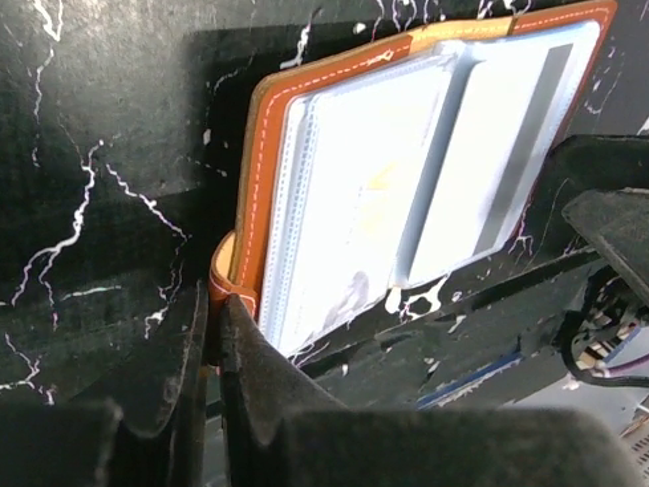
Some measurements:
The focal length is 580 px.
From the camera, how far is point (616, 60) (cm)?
24.8
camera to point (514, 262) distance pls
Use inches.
11.9
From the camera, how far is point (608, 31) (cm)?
23.1
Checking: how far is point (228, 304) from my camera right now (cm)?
12.3
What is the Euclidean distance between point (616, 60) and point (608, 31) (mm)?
21
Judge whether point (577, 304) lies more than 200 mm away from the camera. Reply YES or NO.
YES
